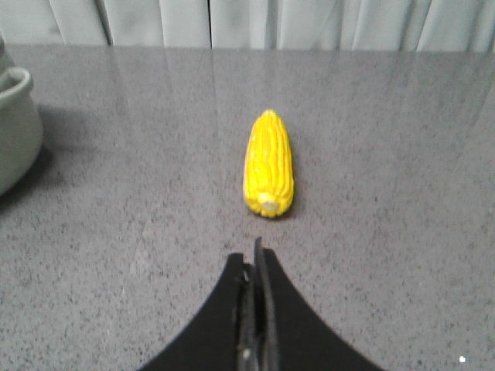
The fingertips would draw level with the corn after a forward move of 24.2 cm.
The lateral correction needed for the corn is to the right.
